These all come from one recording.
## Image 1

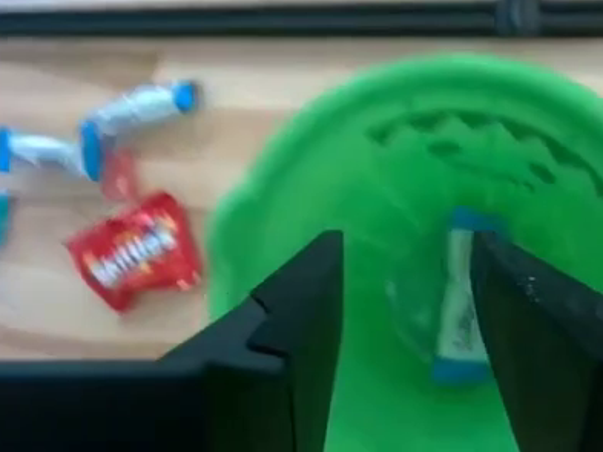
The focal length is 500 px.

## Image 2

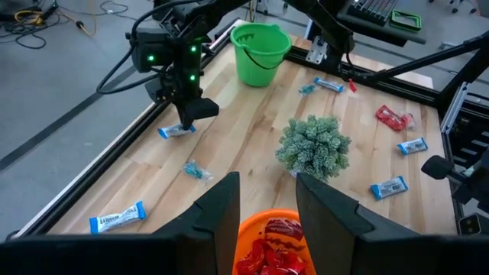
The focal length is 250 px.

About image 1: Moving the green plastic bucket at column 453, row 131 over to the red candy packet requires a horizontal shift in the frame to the left.
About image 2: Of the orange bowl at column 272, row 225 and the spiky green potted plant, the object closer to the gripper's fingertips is the orange bowl.
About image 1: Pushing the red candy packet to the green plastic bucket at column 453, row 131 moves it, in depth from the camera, closer
